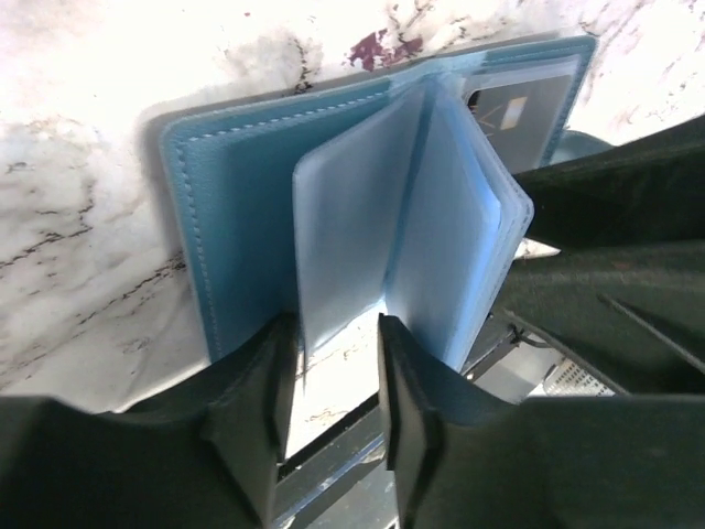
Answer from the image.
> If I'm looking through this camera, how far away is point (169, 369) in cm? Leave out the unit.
13.1
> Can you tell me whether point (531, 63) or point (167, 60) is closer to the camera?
point (167, 60)
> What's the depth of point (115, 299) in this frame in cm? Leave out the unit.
10.3
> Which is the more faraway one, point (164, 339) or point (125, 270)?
point (164, 339)
